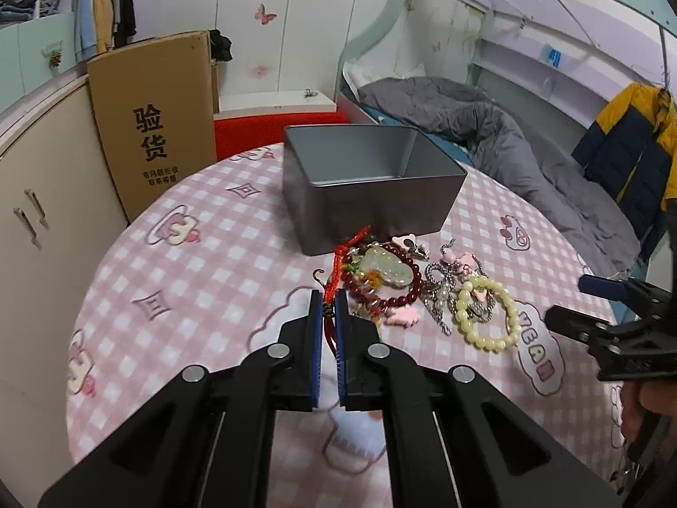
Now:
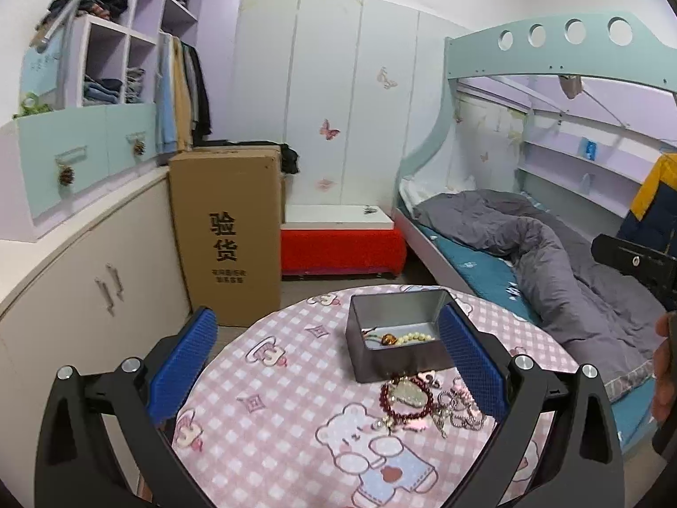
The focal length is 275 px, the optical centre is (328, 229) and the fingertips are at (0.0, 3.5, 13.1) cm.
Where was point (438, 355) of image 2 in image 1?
[415, 210]
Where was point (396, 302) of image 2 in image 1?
[347, 139]
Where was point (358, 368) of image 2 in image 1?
[302, 228]
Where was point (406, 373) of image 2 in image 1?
[374, 236]
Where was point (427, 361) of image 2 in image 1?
[401, 219]
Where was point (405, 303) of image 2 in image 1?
[359, 144]
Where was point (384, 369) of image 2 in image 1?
[342, 230]
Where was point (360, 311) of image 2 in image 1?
[297, 144]
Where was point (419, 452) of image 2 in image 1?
[416, 359]
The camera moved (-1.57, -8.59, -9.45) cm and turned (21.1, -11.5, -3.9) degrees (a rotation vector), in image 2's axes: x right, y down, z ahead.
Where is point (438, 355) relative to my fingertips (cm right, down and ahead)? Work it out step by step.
Match in image 1: (415, 210)
Lens distortion: too large to triangulate
Depth ≈ 28.5 cm
Right of the camera ≈ 13.2 cm
Down from the camera ≈ 15.1 cm
Offset = (right, down, depth) − fingertips = (13.2, 15.1, 28.5) − (0.0, 3.5, 13.1) = (13.2, 11.6, 15.4) cm
Between the fingers? no
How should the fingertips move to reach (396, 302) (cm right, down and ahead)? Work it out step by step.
Match in image 1: (347, 139)
Lens distortion: too large to triangulate
Depth ≈ 35.8 cm
Right of the camera ≈ 9.3 cm
Down from the camera ≈ 9.9 cm
Offset = (right, down, depth) − fingertips = (9.3, 9.9, 35.8) − (0.0, 3.5, 13.1) = (9.3, 6.4, 22.7) cm
Between the fingers? no
